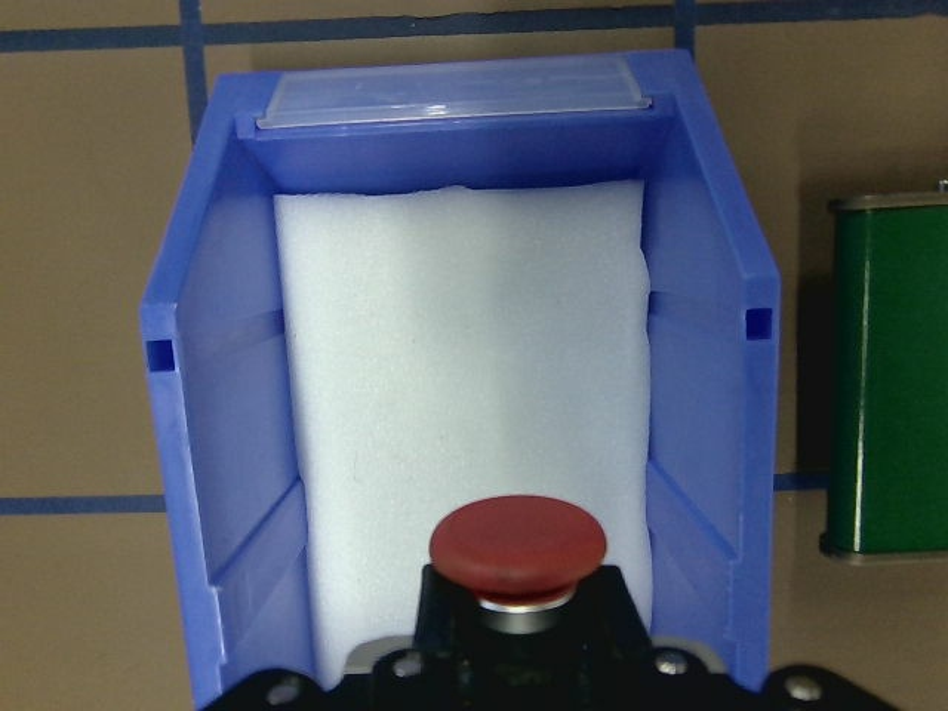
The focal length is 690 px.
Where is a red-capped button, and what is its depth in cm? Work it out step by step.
Location: (519, 551)
Endpoints: (430, 551), (605, 551)
Span in the image = 605 - 430 = 175 px
Real span ≈ 3.6 cm
Depth = focal length × real span / span in the image = 690 × 3.6 / 175 = 14.2 cm
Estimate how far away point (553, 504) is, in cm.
15.4
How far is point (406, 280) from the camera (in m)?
0.32
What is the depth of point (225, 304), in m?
0.26
